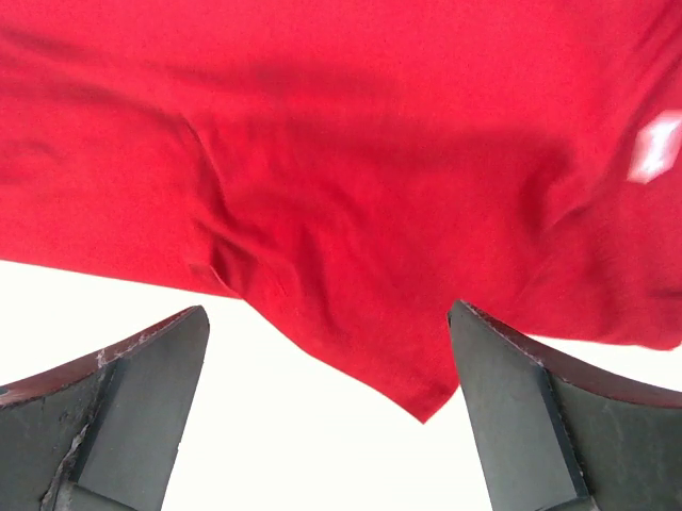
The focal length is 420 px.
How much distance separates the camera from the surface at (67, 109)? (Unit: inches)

About 10.0 in.

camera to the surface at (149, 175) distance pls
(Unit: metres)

0.252 m or so.

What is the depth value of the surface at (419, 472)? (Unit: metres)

Depth: 0.260 m.

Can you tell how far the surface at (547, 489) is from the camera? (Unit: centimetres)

The depth is 8.0 cm.

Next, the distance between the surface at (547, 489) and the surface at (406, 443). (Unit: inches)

It's about 7.5 in.

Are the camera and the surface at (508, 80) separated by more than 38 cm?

no

